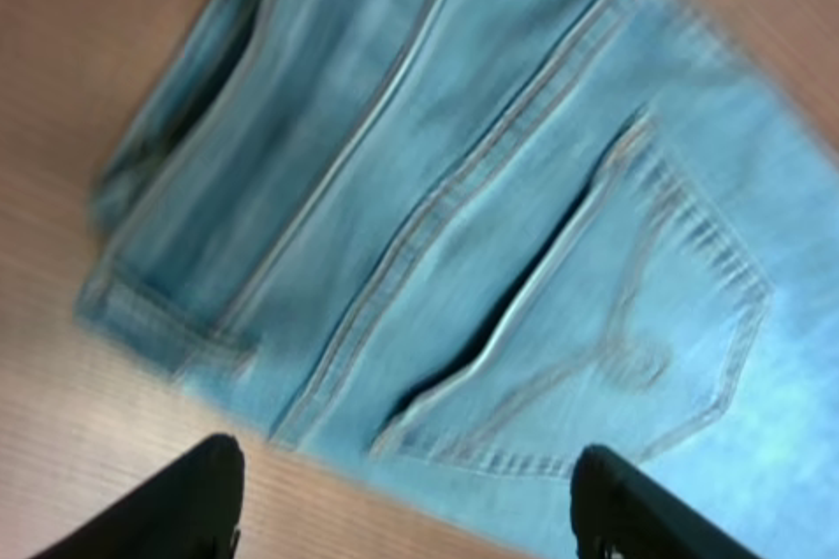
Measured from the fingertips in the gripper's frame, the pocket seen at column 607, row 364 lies 86 mm right, 77 mm down and 134 mm forward.
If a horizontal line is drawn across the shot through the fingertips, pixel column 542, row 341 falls above it.
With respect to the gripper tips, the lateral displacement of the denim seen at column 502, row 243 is 35 mm right.
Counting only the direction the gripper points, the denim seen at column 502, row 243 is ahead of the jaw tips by 130 mm.
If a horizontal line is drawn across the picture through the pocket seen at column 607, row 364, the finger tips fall below it.
